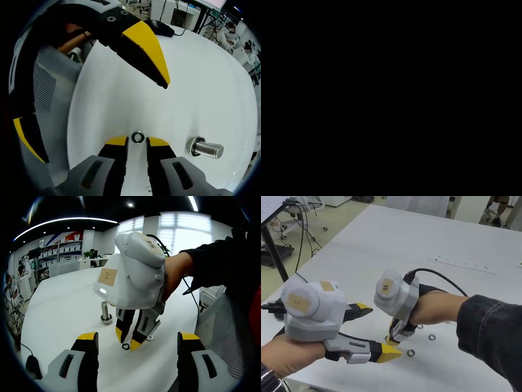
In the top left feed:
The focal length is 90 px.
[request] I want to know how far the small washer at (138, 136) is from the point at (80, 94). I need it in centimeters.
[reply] 13.3cm
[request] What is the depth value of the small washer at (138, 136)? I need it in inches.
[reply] 4.8in
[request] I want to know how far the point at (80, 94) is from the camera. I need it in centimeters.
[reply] 14.8cm
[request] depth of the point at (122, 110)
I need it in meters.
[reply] 0.135m
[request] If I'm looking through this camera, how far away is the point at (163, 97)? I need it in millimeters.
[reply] 138mm
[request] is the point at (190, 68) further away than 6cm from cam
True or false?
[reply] true
